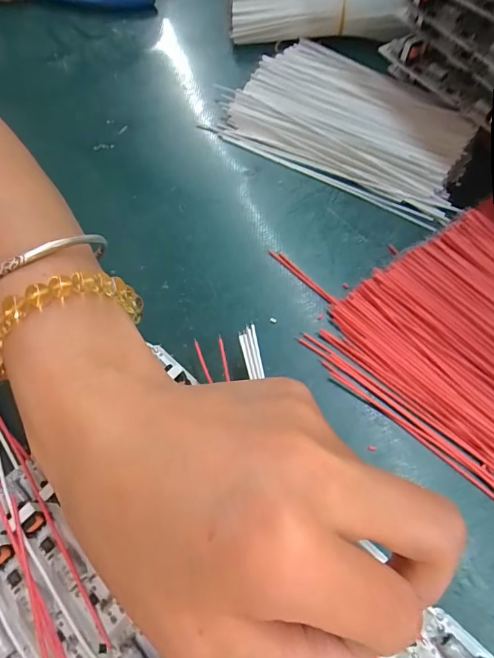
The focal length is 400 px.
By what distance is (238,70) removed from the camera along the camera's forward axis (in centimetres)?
27.1

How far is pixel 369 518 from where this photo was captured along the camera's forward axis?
0.099m

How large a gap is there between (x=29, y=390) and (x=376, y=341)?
5.56 inches

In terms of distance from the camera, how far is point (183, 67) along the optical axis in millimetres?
286

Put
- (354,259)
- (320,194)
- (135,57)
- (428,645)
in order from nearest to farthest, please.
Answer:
(428,645)
(354,259)
(320,194)
(135,57)

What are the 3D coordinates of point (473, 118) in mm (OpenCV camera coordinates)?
(129, -120, 226)

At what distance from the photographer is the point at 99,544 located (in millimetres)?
104

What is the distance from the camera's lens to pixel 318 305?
19.4cm

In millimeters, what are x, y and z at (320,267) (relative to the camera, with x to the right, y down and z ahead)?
(38, -32, 205)

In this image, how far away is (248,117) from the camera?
248 millimetres

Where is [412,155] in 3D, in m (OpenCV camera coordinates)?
(0.091, -0.095, 0.218)

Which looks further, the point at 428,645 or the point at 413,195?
the point at 413,195

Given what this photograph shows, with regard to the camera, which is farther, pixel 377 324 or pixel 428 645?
pixel 377 324

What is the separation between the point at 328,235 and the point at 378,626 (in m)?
0.173

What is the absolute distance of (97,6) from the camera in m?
0.311

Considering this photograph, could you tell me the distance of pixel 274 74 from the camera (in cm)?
25.1

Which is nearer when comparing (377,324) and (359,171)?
(377,324)

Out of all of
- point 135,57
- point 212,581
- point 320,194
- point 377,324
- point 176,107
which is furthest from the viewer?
point 135,57

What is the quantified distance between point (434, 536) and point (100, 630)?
4.76 inches

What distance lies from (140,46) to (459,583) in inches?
14.84

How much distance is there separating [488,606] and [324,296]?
0.443ft

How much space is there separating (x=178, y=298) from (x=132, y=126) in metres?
0.138

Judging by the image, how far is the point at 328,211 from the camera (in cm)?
22.1
